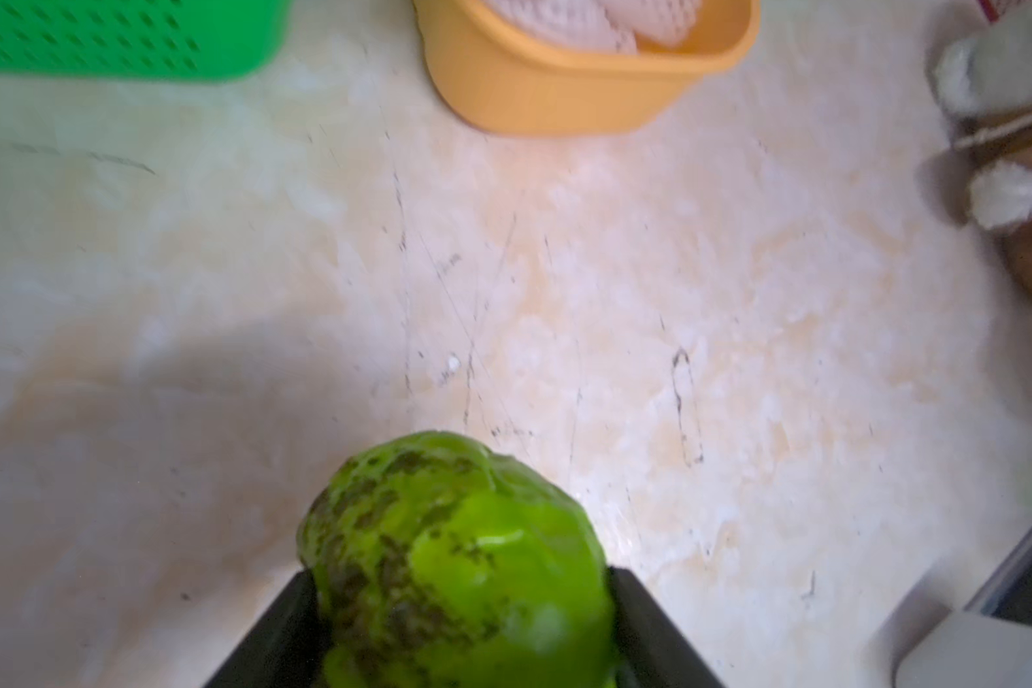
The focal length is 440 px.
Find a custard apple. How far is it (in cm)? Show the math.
Position in the image: (436, 502)
Edge pixels: (316, 587), (608, 587)
Apparent span = 608 - 316 = 292 px
Actual span: about 5.3 cm
Depth = focal length * actual span / apparent span = 440 * 5.3 / 292 = 8.0 cm
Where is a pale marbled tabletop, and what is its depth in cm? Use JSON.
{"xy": [165, 300], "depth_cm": 17.4}
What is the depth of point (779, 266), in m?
0.27
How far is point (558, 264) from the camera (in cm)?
22.9
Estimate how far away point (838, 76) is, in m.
0.33
